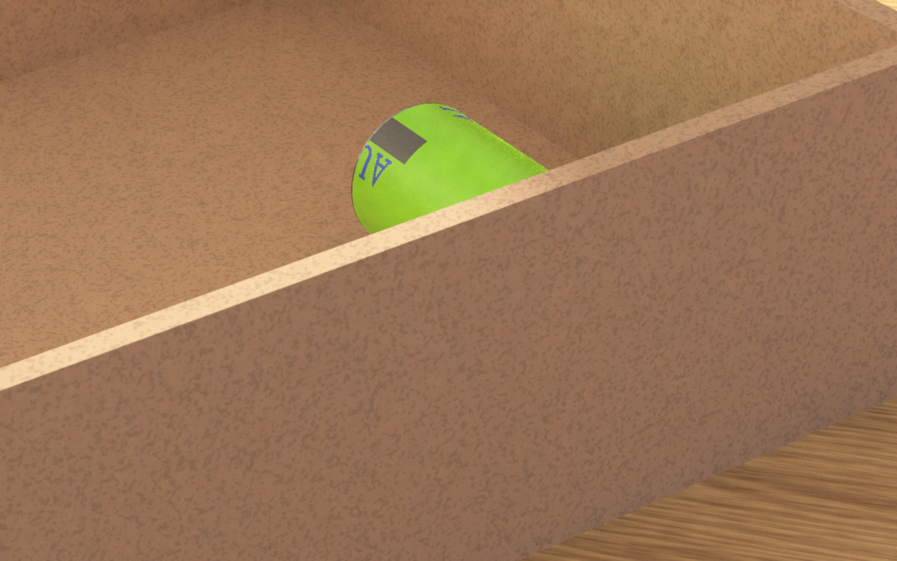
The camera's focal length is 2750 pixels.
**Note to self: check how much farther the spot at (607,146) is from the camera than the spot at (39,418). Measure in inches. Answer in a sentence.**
Relative to the camera, the spot at (607,146) is deeper than the spot at (39,418) by 12.1 inches.

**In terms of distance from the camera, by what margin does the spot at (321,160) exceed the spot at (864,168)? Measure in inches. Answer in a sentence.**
Seen from the camera, the spot at (321,160) lies further off than the spot at (864,168) by about 8.1 inches.

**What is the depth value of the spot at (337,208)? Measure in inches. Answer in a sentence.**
The spot at (337,208) appears at a camera distance of 39.5 inches.

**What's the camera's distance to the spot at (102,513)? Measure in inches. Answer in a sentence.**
The range from the camera to the spot at (102,513) is 28.5 inches.

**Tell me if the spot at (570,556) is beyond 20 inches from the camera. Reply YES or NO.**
YES

